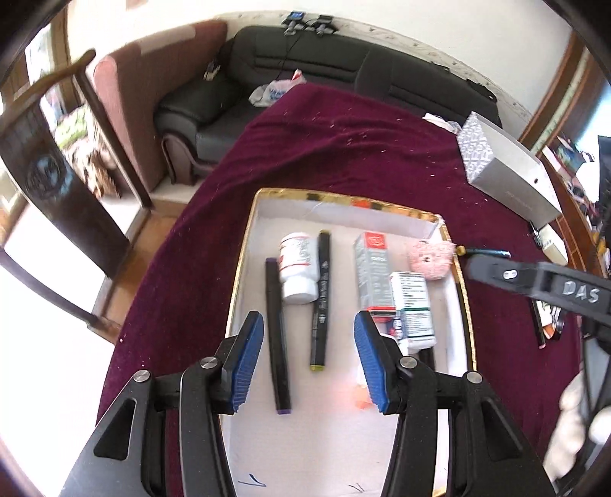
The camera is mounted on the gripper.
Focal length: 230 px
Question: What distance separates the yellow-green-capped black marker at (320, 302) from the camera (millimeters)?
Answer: 210mm

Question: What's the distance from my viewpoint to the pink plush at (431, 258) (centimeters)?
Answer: 23cm

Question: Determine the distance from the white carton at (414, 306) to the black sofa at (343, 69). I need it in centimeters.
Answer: 135cm

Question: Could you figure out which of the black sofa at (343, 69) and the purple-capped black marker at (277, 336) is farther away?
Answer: the black sofa

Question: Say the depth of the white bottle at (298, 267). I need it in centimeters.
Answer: 20cm

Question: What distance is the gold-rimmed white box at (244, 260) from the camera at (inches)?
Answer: 8in

